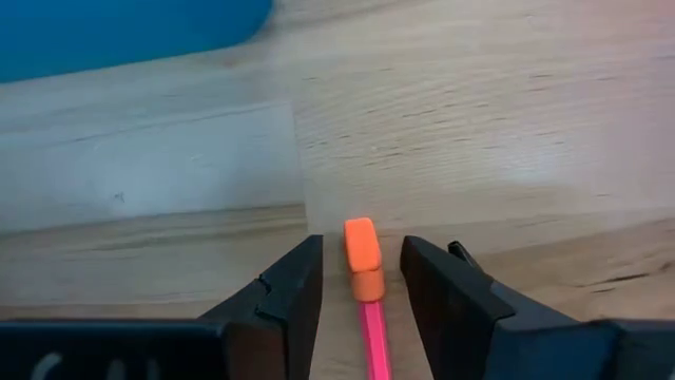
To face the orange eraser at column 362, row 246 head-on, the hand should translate 0.3 cm to the left and 0.5 cm up.
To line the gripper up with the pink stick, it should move 0.0 cm to the right and 1.9 cm down.
